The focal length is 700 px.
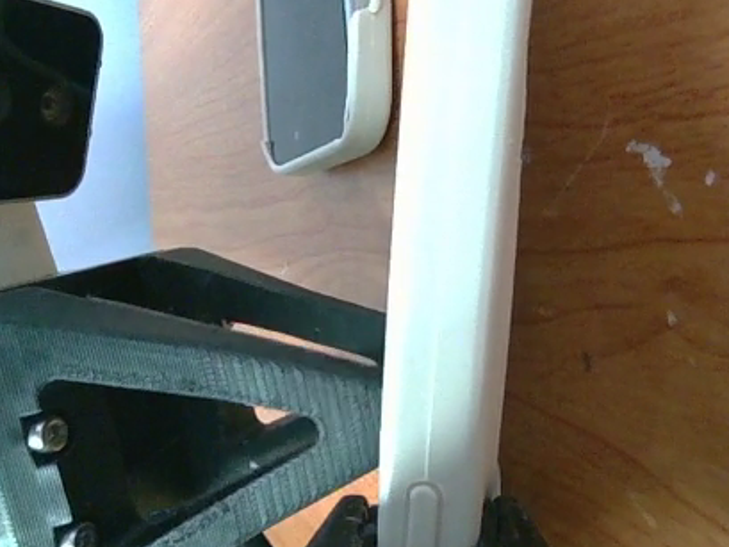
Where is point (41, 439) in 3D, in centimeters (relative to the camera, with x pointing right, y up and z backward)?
(-5.7, -3.0, -12.8)

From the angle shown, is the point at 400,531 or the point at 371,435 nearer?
the point at 400,531

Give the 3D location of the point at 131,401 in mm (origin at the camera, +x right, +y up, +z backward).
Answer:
(-50, -28, -153)

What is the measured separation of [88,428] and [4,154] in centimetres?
6.1

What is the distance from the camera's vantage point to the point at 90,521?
133mm

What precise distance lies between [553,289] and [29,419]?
0.322 ft

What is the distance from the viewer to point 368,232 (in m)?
0.204

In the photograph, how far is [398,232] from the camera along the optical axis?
0.233ft

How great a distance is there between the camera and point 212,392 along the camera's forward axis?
12.6 cm

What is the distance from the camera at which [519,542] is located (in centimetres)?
7.5

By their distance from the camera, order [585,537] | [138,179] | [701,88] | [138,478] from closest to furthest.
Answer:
[701,88] < [585,537] < [138,478] < [138,179]

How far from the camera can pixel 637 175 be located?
0.109m

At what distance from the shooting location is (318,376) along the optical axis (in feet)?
0.409

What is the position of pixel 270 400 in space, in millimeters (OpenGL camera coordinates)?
(-16, -22, -125)

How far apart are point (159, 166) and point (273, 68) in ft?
1.050

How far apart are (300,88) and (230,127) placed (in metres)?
0.134

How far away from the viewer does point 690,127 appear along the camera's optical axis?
0.098m

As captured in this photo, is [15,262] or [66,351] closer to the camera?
[66,351]

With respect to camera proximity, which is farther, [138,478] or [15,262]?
[15,262]

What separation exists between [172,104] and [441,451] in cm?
43.1

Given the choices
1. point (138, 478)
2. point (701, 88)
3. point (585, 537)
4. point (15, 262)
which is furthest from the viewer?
point (15, 262)

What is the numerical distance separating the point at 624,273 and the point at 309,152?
113 mm

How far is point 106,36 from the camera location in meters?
0.629
